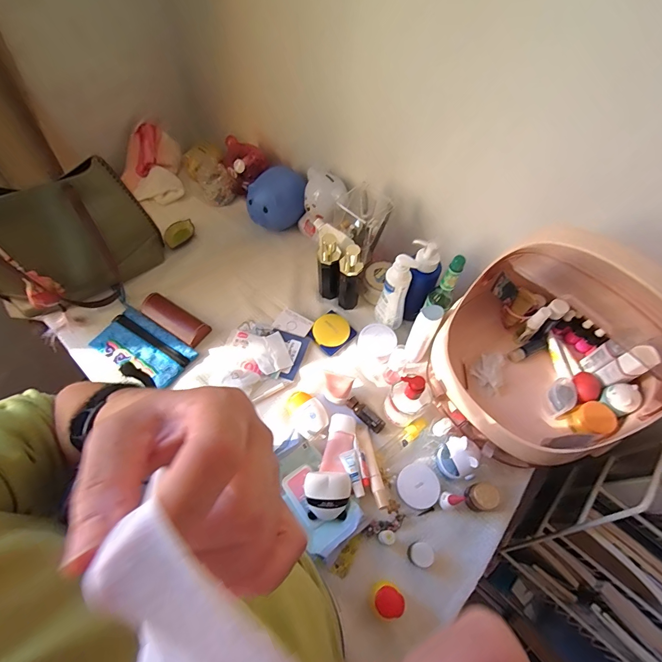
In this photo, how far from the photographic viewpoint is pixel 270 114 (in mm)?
1286

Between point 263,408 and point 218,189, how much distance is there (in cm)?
59.6

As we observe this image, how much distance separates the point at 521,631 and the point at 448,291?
109.0 cm

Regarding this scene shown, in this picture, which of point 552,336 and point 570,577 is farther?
point 570,577

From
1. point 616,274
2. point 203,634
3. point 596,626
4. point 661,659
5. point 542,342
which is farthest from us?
point 596,626

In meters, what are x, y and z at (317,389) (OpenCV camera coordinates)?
(-0.028, 0.119, 0.735)

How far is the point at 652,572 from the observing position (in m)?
0.663

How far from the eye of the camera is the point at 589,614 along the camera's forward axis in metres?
0.767

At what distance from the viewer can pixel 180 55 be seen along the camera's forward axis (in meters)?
1.028

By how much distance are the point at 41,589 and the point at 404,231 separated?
2.541ft

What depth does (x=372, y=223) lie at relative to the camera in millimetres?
739

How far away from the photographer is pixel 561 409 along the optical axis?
1.808 feet

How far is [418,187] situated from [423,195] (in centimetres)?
2.0

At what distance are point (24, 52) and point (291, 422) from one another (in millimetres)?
1004

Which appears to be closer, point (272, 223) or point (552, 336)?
point (552, 336)

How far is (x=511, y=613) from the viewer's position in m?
1.096

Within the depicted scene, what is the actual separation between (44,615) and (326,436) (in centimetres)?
51.0

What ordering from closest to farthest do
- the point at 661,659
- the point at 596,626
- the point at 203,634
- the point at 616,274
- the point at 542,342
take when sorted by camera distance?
the point at 203,634 < the point at 616,274 < the point at 542,342 < the point at 661,659 < the point at 596,626

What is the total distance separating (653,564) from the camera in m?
0.662

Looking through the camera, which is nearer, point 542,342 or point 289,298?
point 542,342

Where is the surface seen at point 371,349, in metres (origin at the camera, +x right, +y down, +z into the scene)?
(0.083, 0.038, 0.757)

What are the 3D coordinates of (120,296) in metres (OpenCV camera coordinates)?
(-0.468, -0.076, 0.805)

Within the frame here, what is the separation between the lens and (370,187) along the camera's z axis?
752 millimetres
